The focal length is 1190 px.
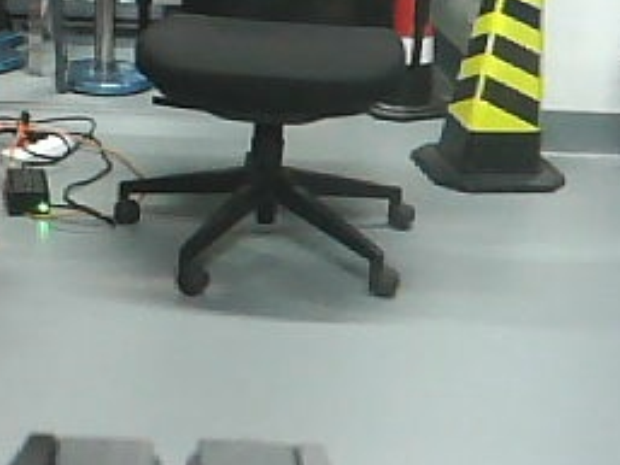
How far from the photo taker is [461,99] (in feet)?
9.634

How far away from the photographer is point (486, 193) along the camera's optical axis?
2874 mm

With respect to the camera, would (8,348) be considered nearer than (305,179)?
Yes

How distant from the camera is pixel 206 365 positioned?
6.489 ft

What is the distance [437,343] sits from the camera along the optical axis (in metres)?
2.141

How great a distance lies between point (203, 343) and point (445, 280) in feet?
1.861

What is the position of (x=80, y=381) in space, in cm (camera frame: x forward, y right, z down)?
(188.3, -36.5, 24.0)

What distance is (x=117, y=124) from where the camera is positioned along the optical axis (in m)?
3.115

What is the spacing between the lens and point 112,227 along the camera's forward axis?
8.124ft

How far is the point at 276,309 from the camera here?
86.29 inches

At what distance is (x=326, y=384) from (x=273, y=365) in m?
0.100

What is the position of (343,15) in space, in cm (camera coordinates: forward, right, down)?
(246.3, 6.6, -43.8)

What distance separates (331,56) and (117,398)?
72.6 centimetres

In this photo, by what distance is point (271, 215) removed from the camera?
248.5 cm

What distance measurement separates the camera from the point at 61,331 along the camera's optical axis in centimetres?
203.6

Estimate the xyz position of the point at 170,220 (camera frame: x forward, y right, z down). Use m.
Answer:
(2.548, -0.297, -0.027)

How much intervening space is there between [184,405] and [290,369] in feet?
0.726

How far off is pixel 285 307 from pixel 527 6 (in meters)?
1.045

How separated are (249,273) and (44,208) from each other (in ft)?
1.645

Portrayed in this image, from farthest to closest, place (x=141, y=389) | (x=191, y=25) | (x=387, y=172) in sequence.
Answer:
(x=387, y=172) > (x=191, y=25) > (x=141, y=389)

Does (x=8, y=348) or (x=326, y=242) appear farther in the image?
(x=326, y=242)

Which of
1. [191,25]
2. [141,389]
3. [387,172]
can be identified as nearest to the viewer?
[141,389]

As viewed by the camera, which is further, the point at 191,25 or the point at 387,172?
the point at 387,172
